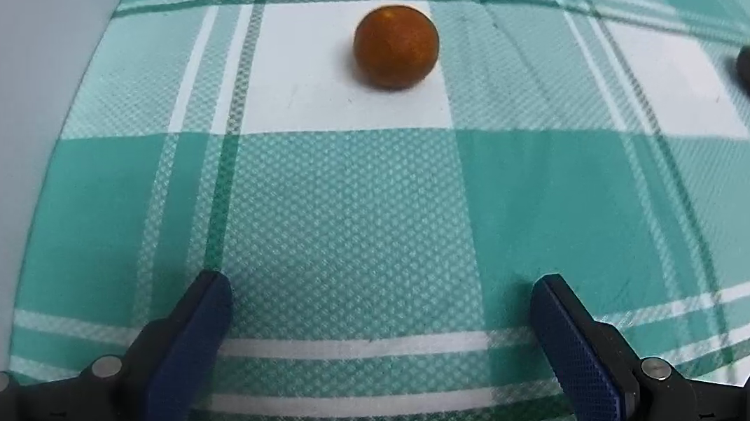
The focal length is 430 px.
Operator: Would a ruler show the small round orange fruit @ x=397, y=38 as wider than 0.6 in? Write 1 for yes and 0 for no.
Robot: 1
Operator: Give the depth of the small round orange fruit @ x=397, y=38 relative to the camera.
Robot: approx. 5.7 in
